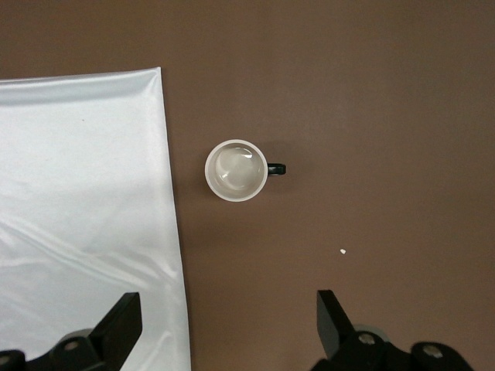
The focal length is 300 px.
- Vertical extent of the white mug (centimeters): 6.9
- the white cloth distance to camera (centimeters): 54.9
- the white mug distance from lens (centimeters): 53.5
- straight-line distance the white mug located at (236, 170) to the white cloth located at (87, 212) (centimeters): 28.6
